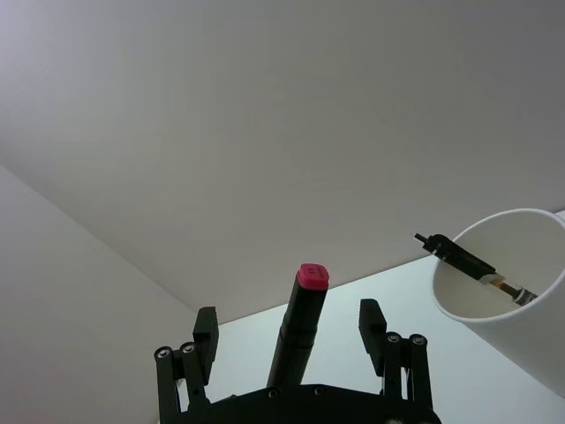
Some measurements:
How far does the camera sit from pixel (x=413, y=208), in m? roughly 0.407 m
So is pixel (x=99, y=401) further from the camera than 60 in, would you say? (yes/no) no
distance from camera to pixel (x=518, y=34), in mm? roughly 256 mm
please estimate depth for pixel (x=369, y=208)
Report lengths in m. roughly 0.433 m
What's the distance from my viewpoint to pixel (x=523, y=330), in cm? roughly 18.1 cm
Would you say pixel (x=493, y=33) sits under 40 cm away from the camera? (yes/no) yes
